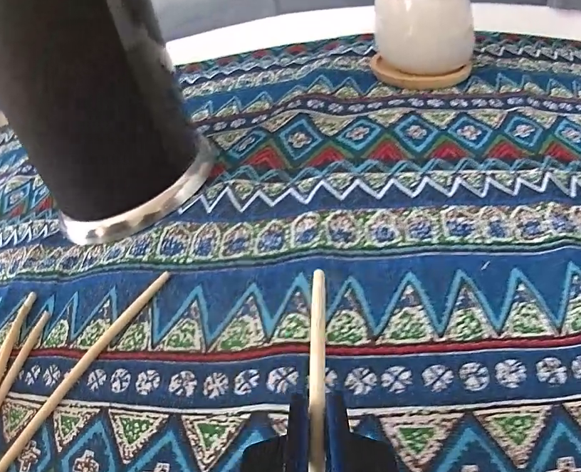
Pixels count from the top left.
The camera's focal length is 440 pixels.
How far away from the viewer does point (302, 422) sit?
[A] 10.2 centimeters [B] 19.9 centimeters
A
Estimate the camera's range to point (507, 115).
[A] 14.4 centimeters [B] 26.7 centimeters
B
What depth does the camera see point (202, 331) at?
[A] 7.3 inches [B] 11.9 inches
A
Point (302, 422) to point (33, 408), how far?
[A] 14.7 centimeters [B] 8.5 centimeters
A
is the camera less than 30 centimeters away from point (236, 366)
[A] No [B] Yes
B
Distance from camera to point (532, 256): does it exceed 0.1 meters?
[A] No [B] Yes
B
